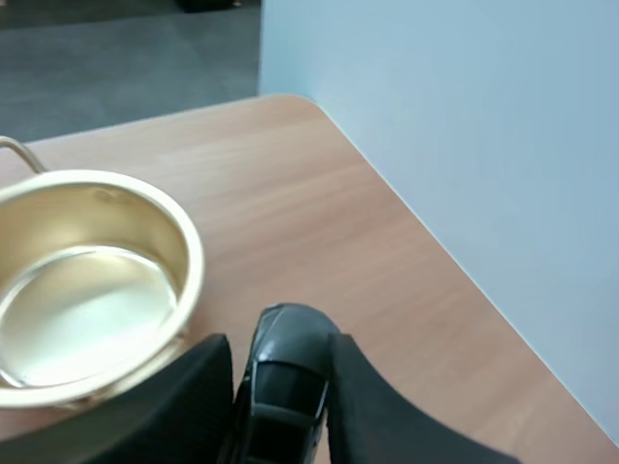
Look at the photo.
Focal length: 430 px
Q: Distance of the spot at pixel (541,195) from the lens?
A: 0.283 m.
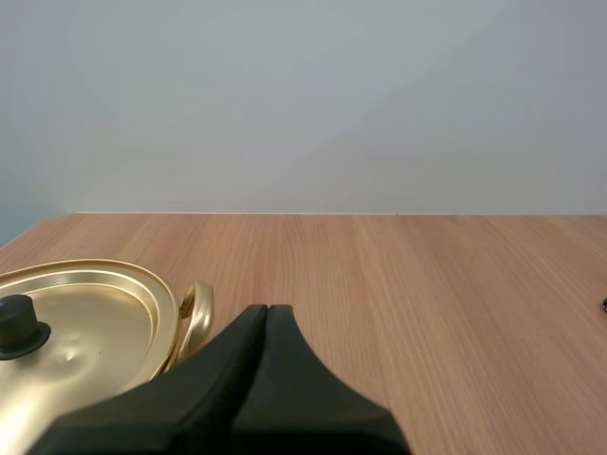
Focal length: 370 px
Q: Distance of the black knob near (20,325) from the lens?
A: 0.193 m.
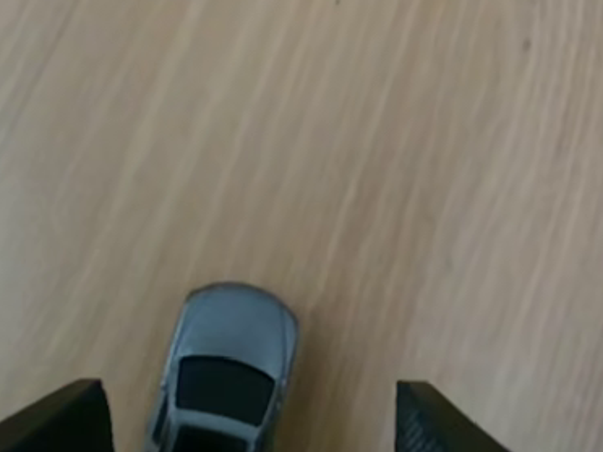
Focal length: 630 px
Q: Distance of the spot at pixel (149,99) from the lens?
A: 0.158 m.
